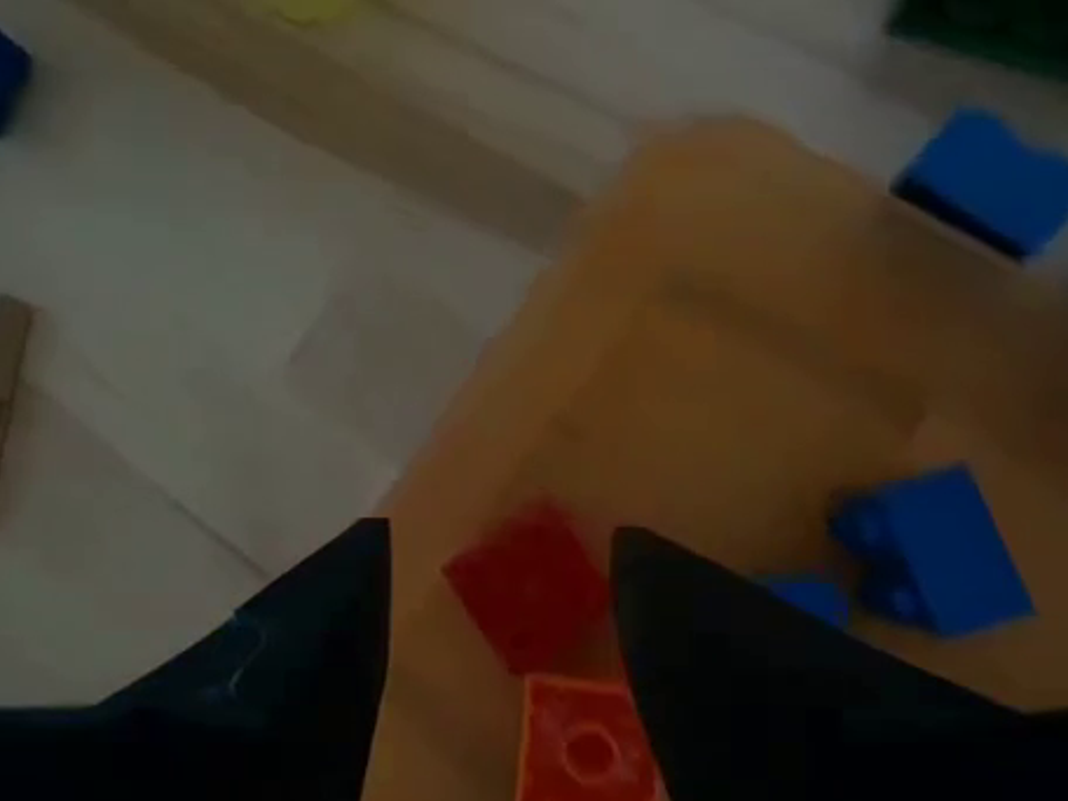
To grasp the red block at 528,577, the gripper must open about 3 cm.
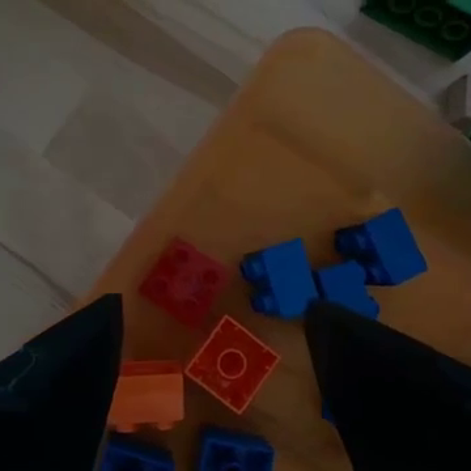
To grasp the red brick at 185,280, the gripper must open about 3 cm.
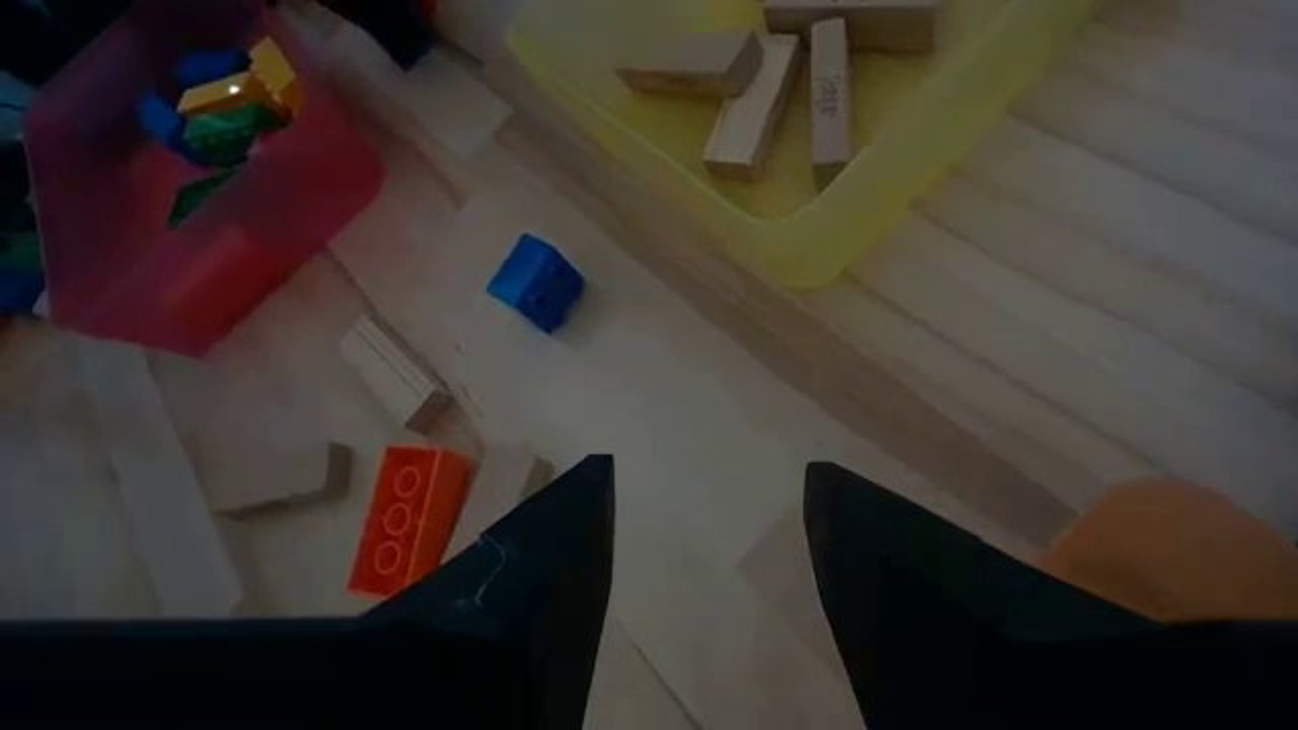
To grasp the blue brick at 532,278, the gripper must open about 4 cm.
